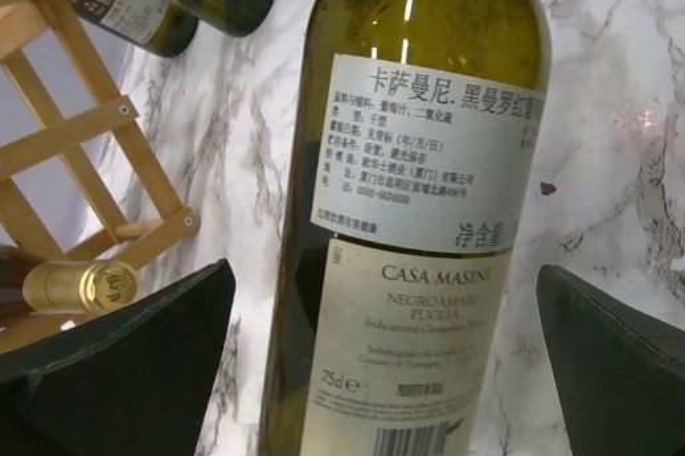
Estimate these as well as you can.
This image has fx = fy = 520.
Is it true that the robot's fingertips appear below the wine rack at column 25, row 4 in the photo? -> Yes.
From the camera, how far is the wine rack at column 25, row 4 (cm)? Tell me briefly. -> Estimated at 37.3 cm.
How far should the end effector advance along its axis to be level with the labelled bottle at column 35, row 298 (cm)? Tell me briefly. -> 6.2 cm from the fingertips.
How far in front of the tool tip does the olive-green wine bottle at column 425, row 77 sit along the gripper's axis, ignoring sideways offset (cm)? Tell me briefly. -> 2.3 cm from the fingertips.
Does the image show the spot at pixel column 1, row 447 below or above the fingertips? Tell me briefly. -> In the image, the spot at pixel column 1, row 447 is below the fingertips.
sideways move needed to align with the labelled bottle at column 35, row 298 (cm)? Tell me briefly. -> From here, 19.5 cm to the left.
